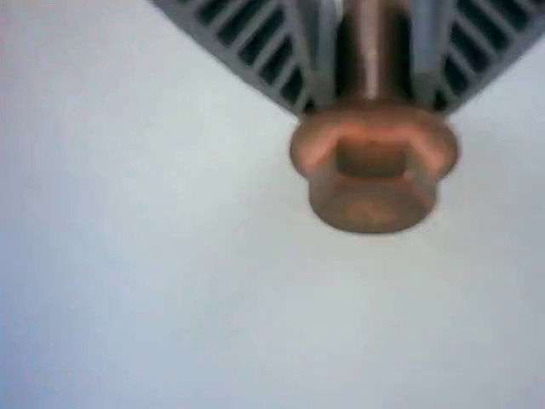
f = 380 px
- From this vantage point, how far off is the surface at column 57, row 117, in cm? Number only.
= 13.3
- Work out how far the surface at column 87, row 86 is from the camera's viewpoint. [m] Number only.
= 0.132
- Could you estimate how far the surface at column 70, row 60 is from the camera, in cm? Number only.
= 12.9
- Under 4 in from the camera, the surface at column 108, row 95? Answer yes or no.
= No.
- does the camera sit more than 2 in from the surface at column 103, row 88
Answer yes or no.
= Yes.
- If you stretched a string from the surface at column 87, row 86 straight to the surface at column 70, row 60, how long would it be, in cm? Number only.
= 1.0
